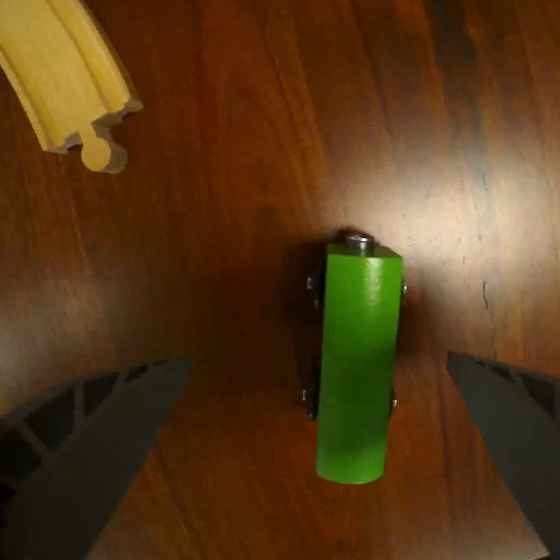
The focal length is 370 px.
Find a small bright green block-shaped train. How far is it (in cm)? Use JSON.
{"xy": [358, 360], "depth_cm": 10.5}
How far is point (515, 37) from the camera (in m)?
0.125
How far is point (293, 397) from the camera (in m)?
0.147
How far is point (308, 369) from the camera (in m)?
0.146
